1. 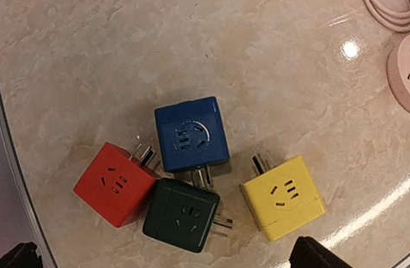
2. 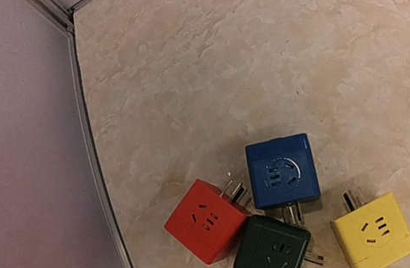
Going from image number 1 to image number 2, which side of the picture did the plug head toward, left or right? Right
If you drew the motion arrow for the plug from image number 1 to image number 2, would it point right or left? Right
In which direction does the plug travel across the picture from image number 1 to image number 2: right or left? Right
